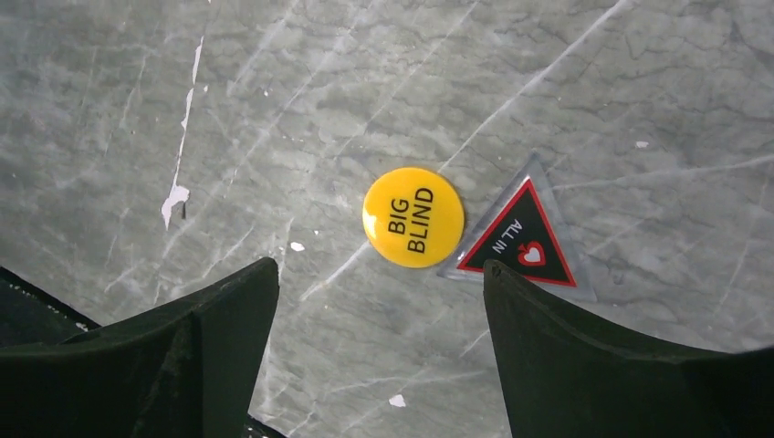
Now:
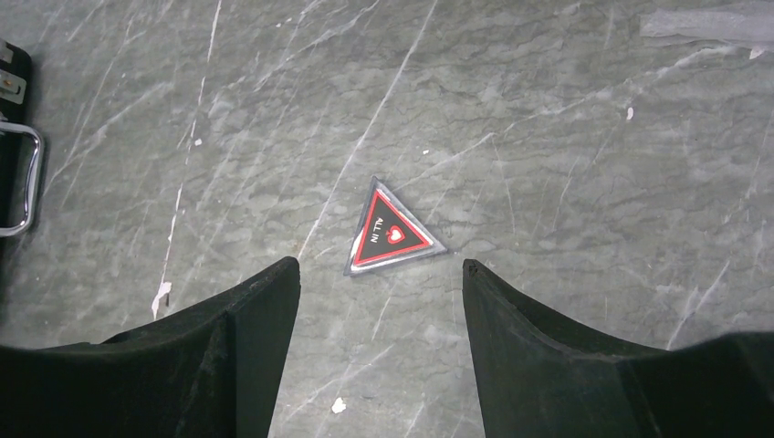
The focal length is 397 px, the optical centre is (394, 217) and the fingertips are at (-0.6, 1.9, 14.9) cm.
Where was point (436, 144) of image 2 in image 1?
[667, 138]
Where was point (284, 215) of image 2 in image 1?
[371, 157]
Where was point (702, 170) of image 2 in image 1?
out of view
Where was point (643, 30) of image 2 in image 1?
out of view
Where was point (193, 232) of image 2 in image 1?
[222, 128]
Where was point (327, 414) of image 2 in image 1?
[382, 403]
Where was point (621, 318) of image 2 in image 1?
out of view
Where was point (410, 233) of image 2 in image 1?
[555, 261]
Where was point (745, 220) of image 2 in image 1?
out of view
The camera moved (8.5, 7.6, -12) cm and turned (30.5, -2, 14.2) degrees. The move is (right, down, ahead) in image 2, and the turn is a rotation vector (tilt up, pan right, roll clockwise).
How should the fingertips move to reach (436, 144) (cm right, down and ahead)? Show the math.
Same point in image 1: (667, 138)
Lens distortion: small
With the camera's turn undone = (667, 138) rotated by (-30.5, 2, -14.2) degrees = (684, 284)
Disparity in x = 684 − 436 = 248 px
Pixels from centre = 684 − 394 = 290 px
Depth = (focal length × move right − pixels from centre × move ahead) ÷ disparity = (397 × 8.5 − 290 × (-12)) ÷ 248 = (3374.5 − (-3480)) ÷ 248 = 6854.5 ÷ 248 = 27.6 cm
Right of the camera = (x − centre x) × depth ÷ focal length = (436 − 394) × 27.6 ÷ 397 = 2.9 cm
Down from the camera = (y − centre y) × depth ÷ focal length = (144 − 217) × 27.6 ÷ 397 = -5.1 cm
From the fingertips = (right, down, depth) − fingertips = (2.9, -5.1, 27.6) − (-0.6, 1.9, 14.9) = (3.5, -7.0, 12.7) cm
Between the fingers? no
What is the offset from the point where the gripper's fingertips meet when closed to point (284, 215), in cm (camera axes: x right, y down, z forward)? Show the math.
Same point in image 1: (371, 157)
Lens distortion: small
With the camera's turn undone = (371, 157) rotated by (-30.5, 2, -14.2) degrees = (397, 381)
Disparity in y = 381 − 215 = 166 px
Pixels from centre = 381 − 217 = 164 px
Depth = (focal length × move down − pixels from centre × move ahead) ÷ disparity = (397 × 7.6 − 164 × (-12)) ÷ 166 = (3017.2 − (-1968)) ÷ 166 = 4985.2 ÷ 166 = 30.0 cm
Right of the camera = (x − centre x) × depth ÷ focal length = (284 − 394) × 30.0 ÷ 397 = -8.3 cm
Down from the camera = (y − centre y) × depth ÷ focal length = (215 − 217) × 30.0 ÷ 397 = -0.2 cm
From the fingertips = (right, down, depth) − fingertips = (-8.3, -0.2, 30.0) − (-0.6, 1.9, 14.9) = (-7.7, -2.1, 15.1) cm
Between the fingers? no
